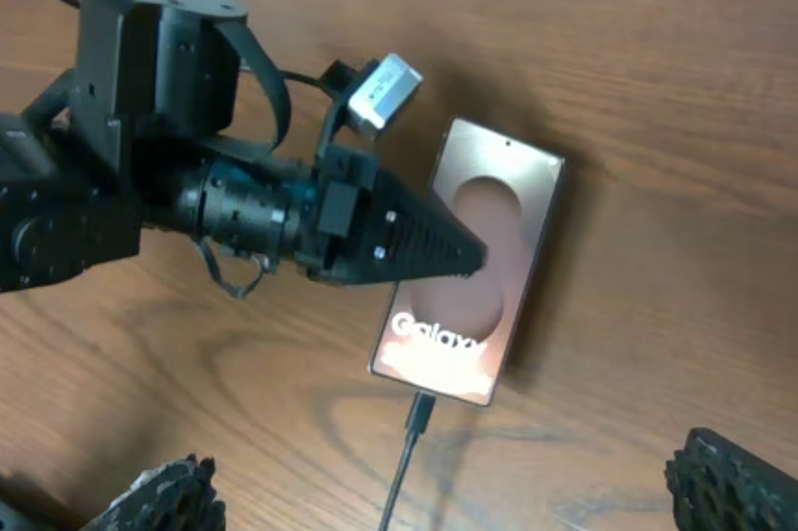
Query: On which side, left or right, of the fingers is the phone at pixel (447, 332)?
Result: right
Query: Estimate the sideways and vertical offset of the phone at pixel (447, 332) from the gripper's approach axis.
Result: right by 1.4 cm; down by 11.3 cm
